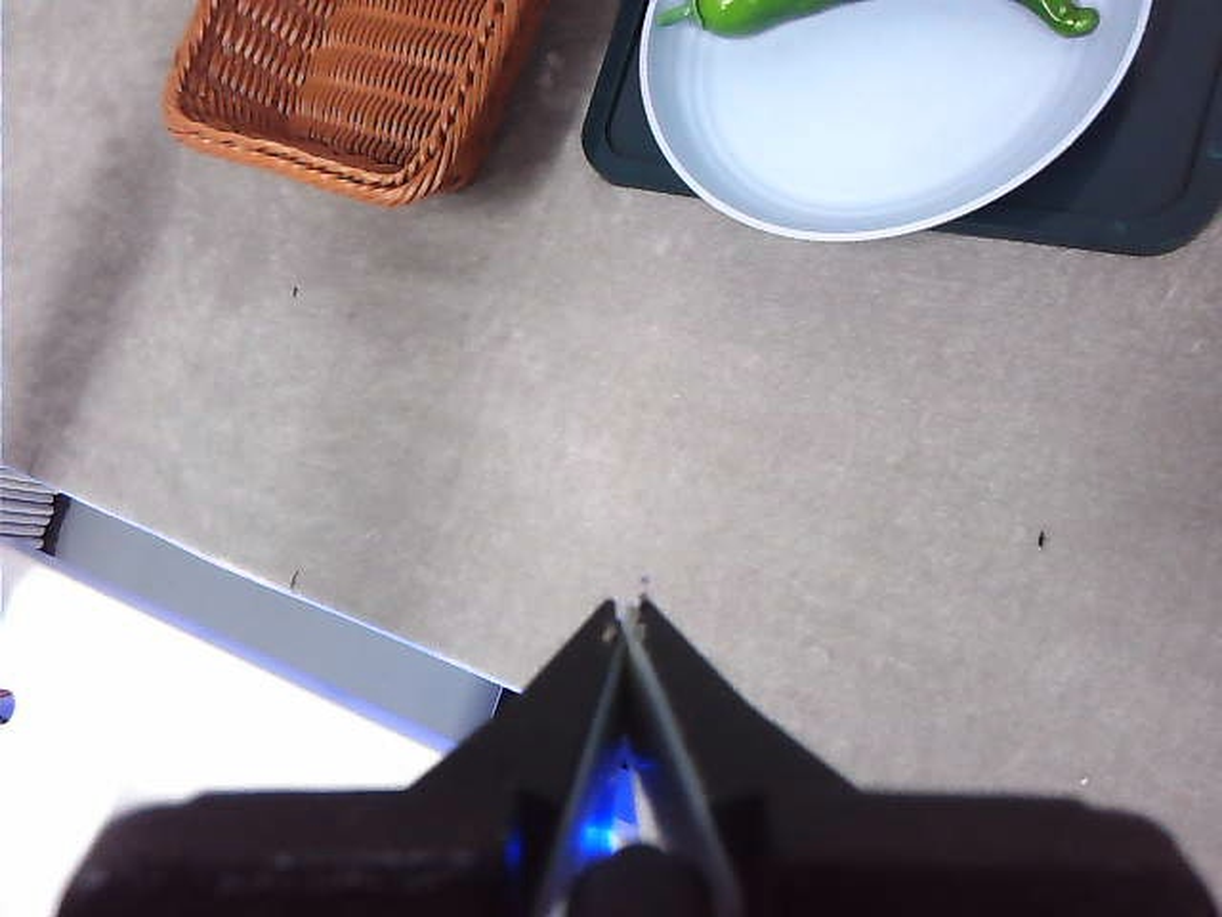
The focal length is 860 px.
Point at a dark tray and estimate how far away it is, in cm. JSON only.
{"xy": [1135, 190], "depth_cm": 32.8}
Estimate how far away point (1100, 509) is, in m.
0.32
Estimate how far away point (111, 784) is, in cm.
48.3
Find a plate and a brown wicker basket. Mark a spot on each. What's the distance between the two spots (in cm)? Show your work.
Plate: at (871, 119), depth ≈ 37.0 cm
Brown wicker basket: at (371, 100), depth ≈ 47.3 cm
Offset across the image ≈ 24.9 cm
Depth offset = 47.3 - 37.0 = 10.3 cm
Straight-line distance = √(offset across the image² + depth offset²) = √(24.9² + 10.3²) = 26.9 cm
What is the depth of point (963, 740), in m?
0.32
